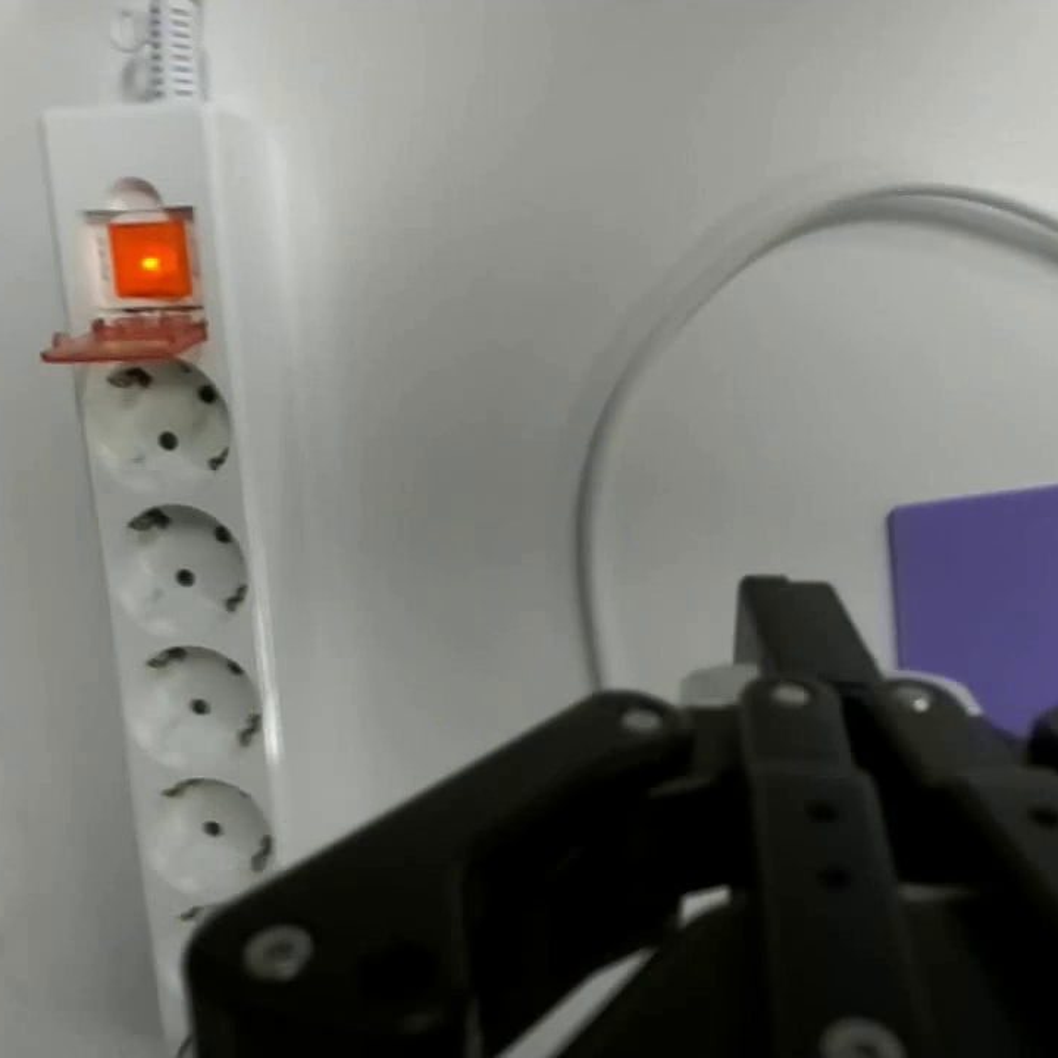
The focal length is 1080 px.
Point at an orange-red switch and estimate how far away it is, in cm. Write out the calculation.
Pixel: (144, 244)
Edges: (146, 222), (155, 299)
Span in pixels = √((155 − 146)² + (299 − 222)²) = 78 px
Physical span ≈ 2.1 cm
Depth = focal length × physical span / span in pixels = 1080 × 2.1 / 78 = 29.1 cm
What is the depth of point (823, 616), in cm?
15.4
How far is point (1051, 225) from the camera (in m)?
0.309
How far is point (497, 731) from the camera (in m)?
0.356
